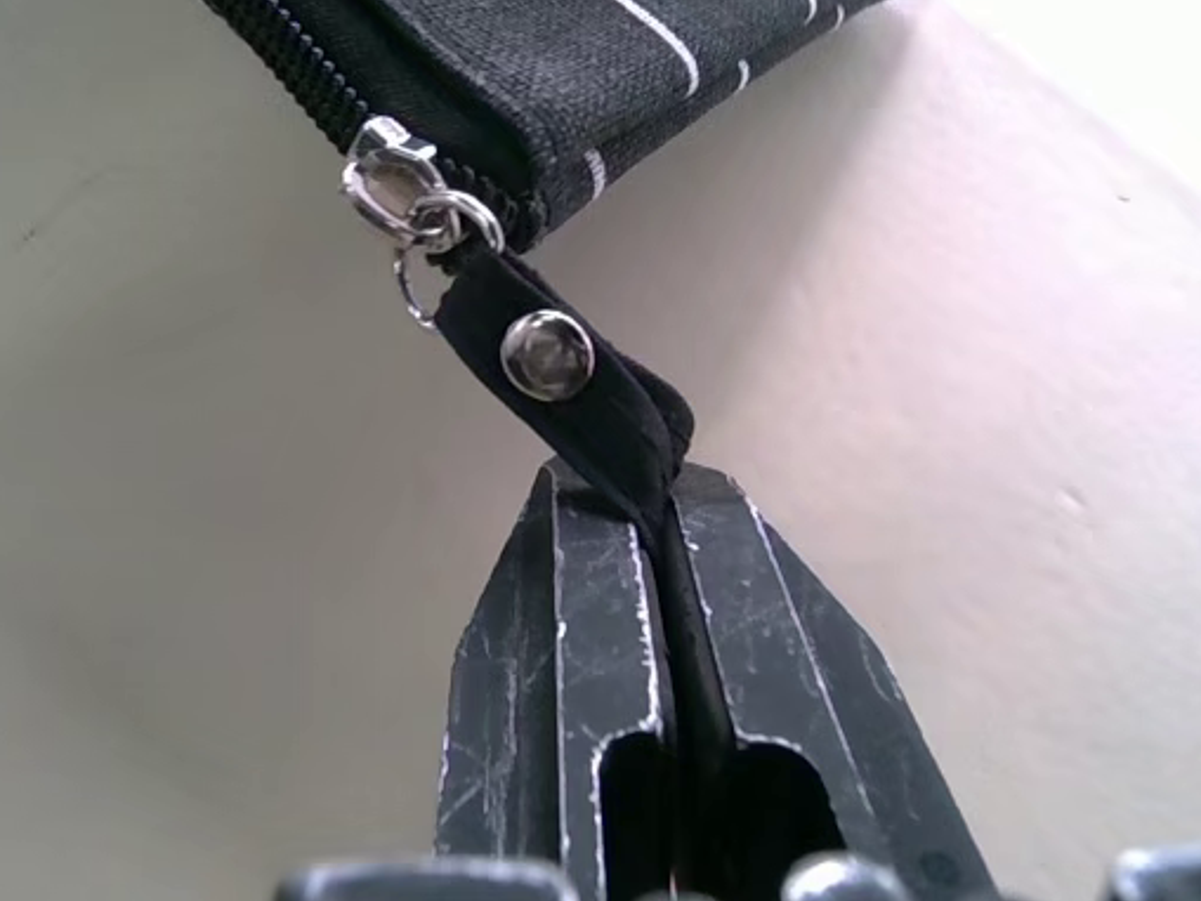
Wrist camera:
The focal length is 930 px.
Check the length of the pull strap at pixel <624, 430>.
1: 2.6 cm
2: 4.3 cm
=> 1: 2.6 cm
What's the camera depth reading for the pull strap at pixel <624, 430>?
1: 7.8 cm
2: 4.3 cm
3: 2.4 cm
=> 1: 7.8 cm
